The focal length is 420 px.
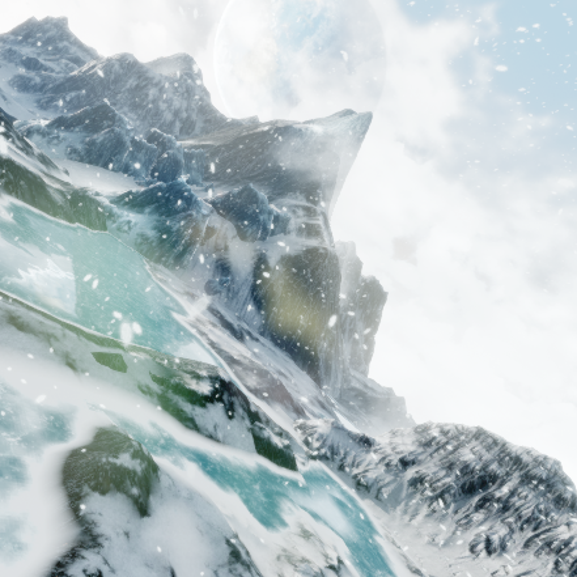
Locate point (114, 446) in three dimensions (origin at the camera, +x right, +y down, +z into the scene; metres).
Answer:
(-2.40, 2.16, 5.42)

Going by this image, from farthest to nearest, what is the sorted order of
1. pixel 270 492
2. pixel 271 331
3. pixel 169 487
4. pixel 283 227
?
pixel 283 227
pixel 271 331
pixel 270 492
pixel 169 487

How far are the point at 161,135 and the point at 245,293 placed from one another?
948 inches

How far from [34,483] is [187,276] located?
26.6 m

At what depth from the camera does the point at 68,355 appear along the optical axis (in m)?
7.08

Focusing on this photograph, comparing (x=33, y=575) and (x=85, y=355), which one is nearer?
(x=33, y=575)

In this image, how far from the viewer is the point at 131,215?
91.7 feet

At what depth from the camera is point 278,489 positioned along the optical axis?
9.90 metres

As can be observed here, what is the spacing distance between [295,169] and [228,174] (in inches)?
372

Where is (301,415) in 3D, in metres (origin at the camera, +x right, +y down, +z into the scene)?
(0.44, 5.36, 17.66)

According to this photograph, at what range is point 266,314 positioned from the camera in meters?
34.6

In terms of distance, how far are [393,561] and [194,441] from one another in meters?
6.67

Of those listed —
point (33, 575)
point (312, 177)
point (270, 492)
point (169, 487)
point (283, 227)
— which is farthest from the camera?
point (312, 177)

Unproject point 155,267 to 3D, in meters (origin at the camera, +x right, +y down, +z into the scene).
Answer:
(-8.46, -1.32, 25.46)

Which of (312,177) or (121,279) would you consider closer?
(121,279)

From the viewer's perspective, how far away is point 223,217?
37686mm

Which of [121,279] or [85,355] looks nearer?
[85,355]

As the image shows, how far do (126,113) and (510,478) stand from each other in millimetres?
81083

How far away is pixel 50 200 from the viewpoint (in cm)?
1727

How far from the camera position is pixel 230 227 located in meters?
37.3

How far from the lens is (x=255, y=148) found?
54.7m

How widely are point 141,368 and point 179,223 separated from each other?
2275cm

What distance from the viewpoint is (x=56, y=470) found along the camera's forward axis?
464 cm
